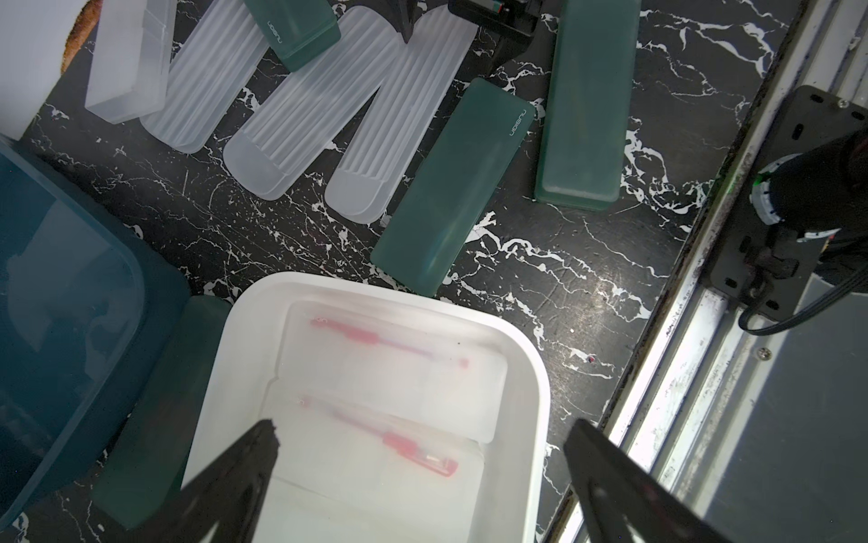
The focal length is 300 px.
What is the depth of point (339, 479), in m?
0.262
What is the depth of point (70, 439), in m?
0.238
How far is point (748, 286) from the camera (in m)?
0.261
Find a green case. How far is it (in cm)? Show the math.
Pixel: (459, 174)
Edges: (398, 280), (506, 92)
Span in the image = sqrt((506 - 398)^2 + (280 - 92)^2) = 217 px
Actual span ≈ 19.3 cm
Distance = focal length * actual span / span in the image = 300 * 19.3 / 217 = 26.7 cm
